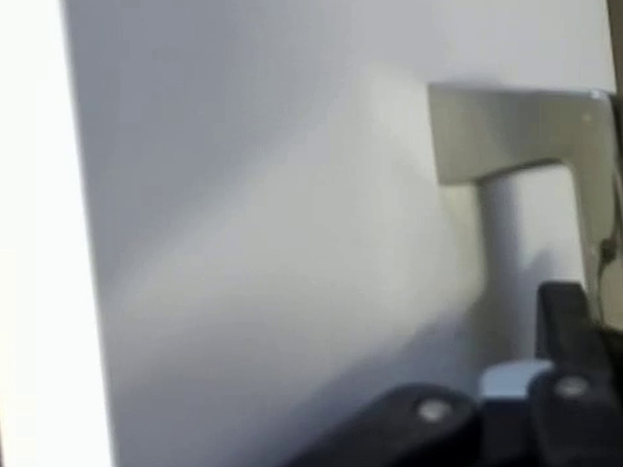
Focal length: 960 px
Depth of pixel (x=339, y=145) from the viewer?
161 millimeters
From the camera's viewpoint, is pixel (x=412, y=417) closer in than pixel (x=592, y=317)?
Yes
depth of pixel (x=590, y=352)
133 millimeters
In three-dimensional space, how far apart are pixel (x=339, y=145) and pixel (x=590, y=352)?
55 millimeters
